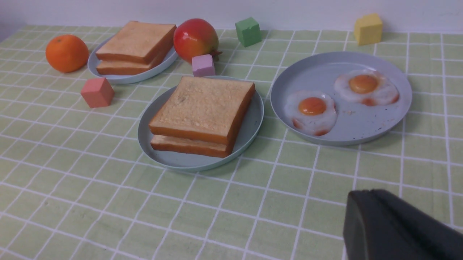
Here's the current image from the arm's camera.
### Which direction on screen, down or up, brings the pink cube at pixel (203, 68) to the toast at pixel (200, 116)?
Down.

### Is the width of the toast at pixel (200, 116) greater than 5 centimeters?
Yes.

